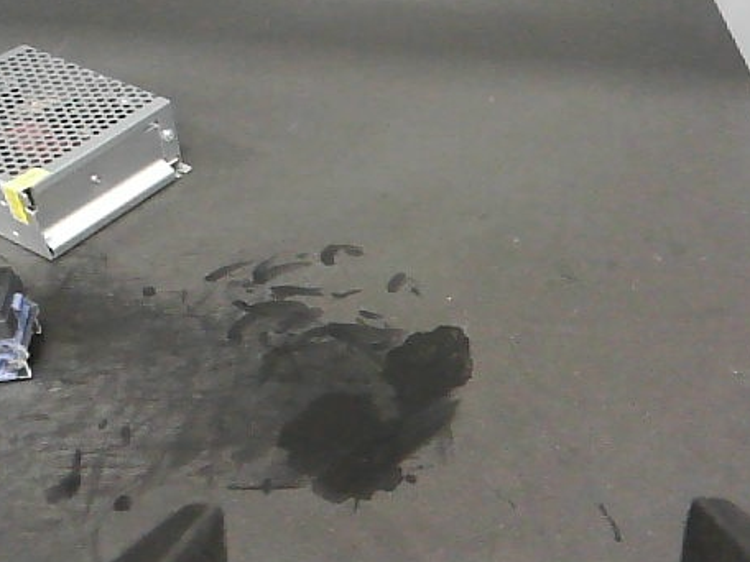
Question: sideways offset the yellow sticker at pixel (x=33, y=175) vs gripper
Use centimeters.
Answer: 19.2 centimeters left

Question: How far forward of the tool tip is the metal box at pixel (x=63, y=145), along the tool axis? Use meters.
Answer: 0.312 meters

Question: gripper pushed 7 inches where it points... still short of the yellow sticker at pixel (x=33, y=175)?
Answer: yes

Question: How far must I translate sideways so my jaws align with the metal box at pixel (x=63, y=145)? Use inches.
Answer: 7.4 inches left

